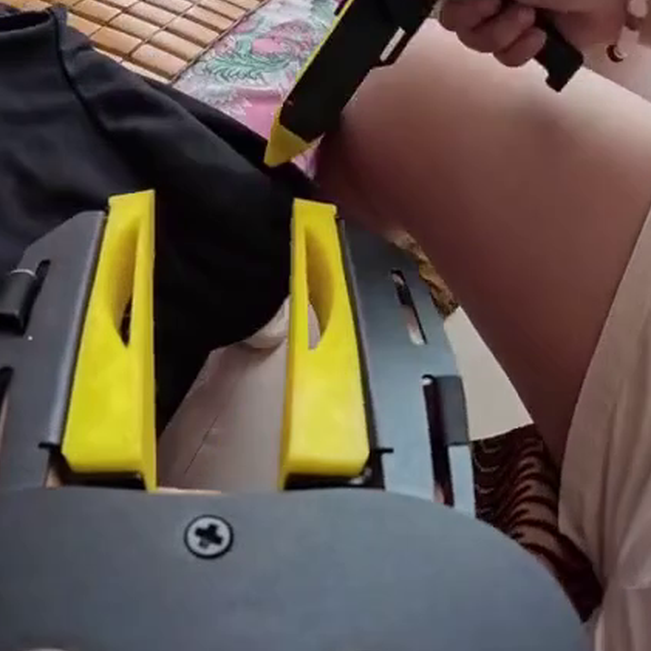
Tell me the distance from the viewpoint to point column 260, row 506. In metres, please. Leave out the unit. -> 0.058
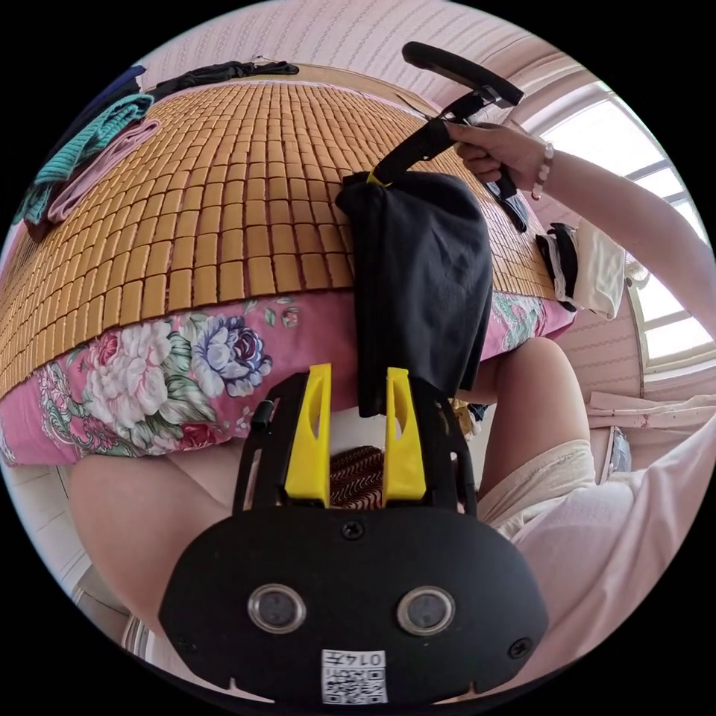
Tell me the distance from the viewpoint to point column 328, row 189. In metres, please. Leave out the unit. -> 0.231
